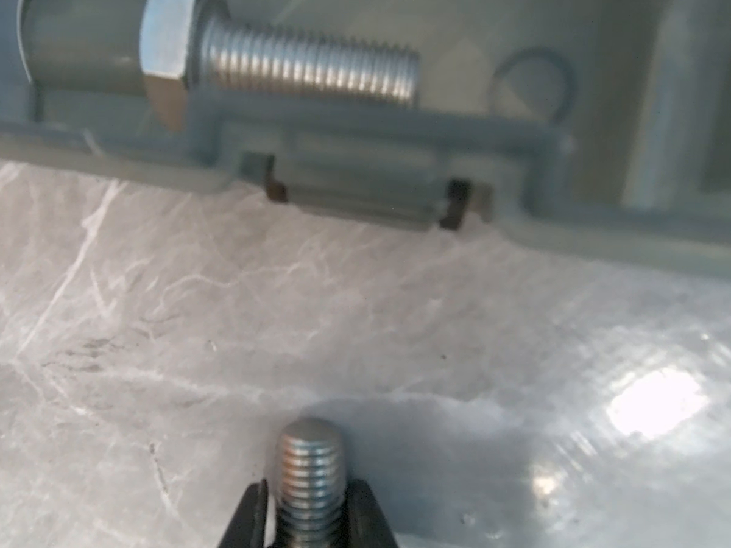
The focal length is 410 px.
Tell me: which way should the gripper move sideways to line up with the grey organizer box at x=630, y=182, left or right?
right
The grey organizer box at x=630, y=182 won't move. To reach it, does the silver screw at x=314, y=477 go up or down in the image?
up
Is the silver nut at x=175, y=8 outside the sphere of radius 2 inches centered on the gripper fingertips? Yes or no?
yes
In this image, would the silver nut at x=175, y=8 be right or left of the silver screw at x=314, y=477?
left
